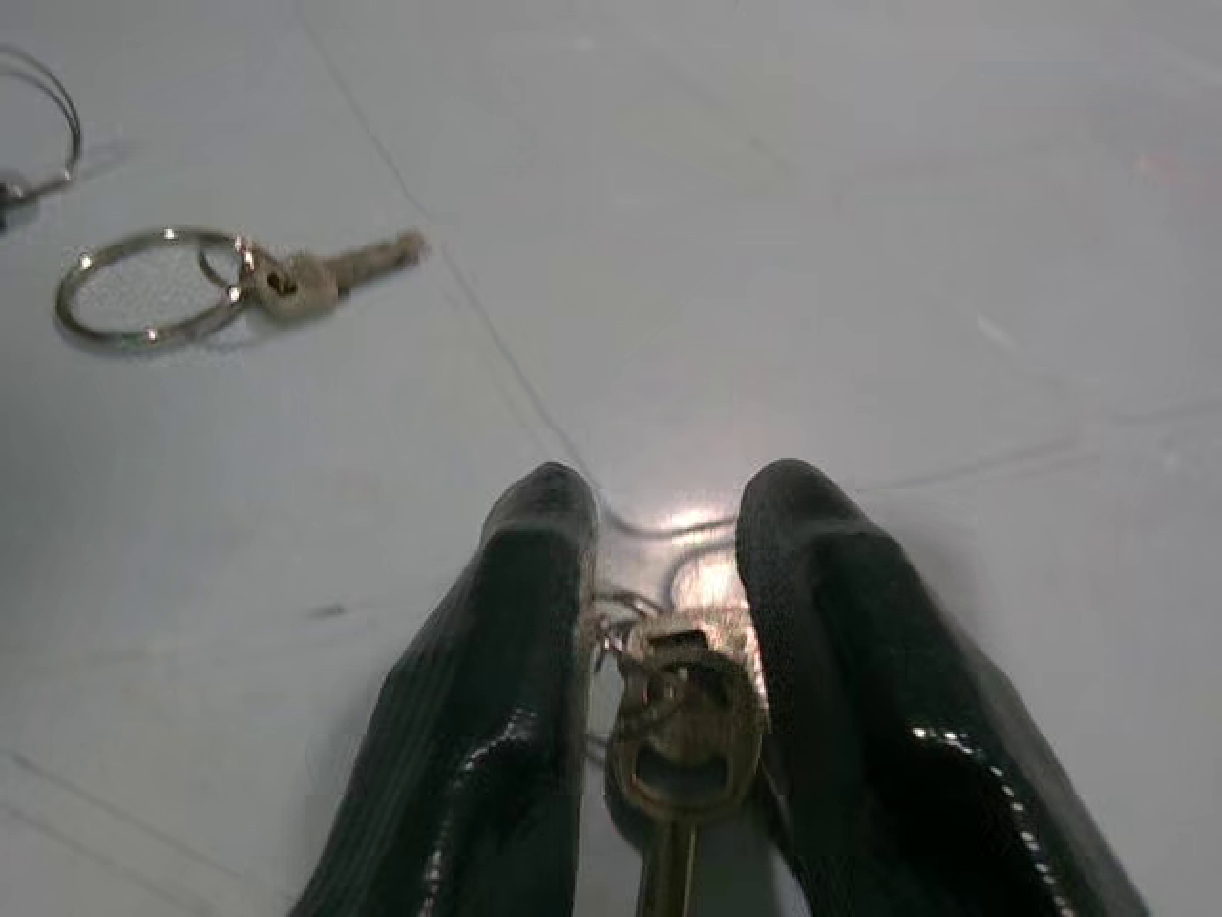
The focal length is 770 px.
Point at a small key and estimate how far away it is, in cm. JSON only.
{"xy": [302, 285], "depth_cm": 17.6}
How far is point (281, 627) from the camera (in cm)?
12.7
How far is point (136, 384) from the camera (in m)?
0.161
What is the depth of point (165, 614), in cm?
12.7
